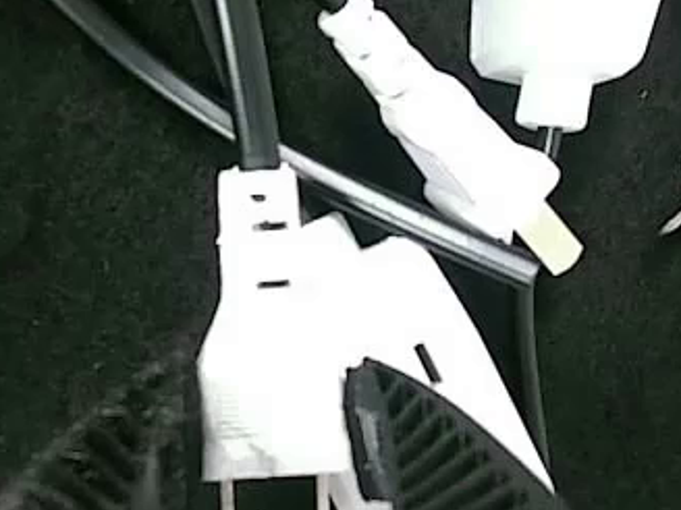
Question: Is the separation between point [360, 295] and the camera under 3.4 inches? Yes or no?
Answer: No.

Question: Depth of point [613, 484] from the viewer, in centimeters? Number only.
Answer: 16.2

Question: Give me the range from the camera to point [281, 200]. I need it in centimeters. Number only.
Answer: 13.1

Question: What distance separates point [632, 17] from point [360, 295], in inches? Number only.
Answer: 2.1

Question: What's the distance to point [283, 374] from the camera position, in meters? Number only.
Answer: 0.125

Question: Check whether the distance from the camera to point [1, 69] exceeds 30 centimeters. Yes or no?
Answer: No.

